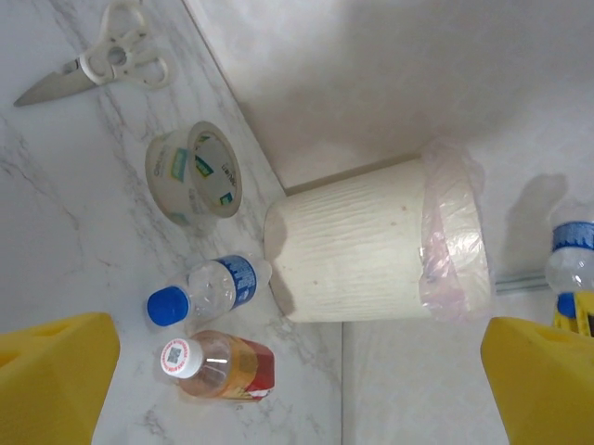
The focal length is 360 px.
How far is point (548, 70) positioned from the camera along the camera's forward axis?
1.613ft

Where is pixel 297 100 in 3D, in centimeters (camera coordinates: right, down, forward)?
(0.3, -18.8, 56.6)

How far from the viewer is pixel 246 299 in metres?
0.375

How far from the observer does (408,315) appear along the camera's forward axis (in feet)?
1.714

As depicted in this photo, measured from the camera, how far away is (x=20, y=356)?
70 mm

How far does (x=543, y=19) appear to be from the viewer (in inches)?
17.64

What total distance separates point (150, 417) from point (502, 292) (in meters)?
0.817

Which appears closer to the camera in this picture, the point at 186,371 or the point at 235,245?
the point at 186,371

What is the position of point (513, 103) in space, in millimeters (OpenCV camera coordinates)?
(322, -174, 532)

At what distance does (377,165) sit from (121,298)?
482 mm

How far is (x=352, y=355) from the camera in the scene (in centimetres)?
89.2

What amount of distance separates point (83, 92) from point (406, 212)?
14.88 inches

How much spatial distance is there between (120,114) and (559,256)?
0.508m

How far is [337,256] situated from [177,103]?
11.14 inches

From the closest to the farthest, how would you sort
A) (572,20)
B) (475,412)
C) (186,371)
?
(186,371) < (572,20) < (475,412)

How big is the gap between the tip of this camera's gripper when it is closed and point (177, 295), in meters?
0.227

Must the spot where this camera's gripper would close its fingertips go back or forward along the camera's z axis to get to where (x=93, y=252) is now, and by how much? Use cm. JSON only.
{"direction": "forward", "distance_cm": 17.7}

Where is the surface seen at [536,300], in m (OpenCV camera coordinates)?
(0.545, 0.181, 0.813)

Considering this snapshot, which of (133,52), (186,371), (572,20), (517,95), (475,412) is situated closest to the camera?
(186,371)

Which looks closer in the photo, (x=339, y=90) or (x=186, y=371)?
(x=186, y=371)

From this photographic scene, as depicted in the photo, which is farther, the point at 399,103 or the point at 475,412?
the point at 475,412

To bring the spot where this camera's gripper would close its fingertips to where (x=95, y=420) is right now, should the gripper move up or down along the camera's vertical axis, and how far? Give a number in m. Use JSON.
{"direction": "down", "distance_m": 0.020}

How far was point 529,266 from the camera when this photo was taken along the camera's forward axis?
809mm

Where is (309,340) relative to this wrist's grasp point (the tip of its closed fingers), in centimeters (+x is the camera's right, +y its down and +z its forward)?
(2.4, 19.1, 57.3)

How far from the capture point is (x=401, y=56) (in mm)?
499

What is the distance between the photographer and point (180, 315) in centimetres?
29.7

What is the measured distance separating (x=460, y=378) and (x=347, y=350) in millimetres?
258
